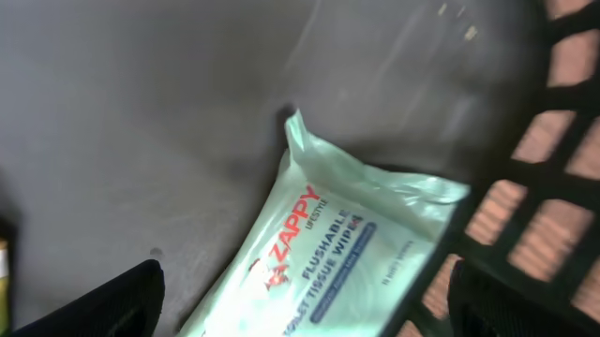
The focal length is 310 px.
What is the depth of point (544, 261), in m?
0.094
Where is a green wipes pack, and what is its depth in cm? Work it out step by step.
Position in the image: (315, 281)
Endpoints: (253, 226), (401, 300)
Span in pixels = √((401 − 253)² + (300 − 226)²) = 165 px
True span ≈ 7.2 cm
Depth = focal length × true span ÷ span in pixels = 310 × 7.2 ÷ 165 = 13.5 cm
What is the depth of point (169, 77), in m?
0.128
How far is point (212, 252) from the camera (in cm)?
14.4
